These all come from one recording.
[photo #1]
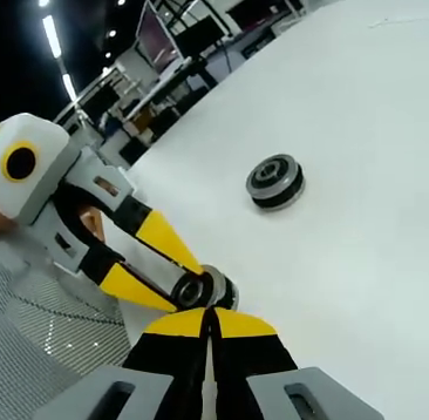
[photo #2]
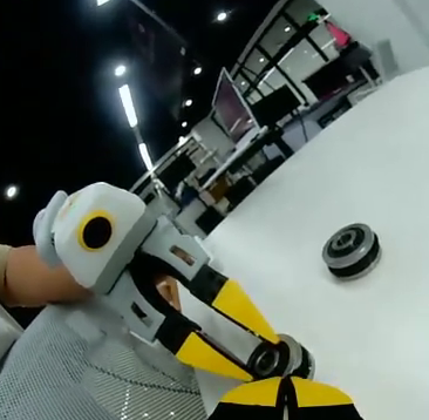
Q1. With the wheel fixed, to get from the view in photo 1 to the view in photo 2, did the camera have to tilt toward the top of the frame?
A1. Yes.

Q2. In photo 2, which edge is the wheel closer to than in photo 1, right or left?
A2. Right.

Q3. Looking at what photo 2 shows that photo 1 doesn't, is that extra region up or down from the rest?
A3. Up.

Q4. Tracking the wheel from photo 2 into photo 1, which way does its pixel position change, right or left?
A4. Left.

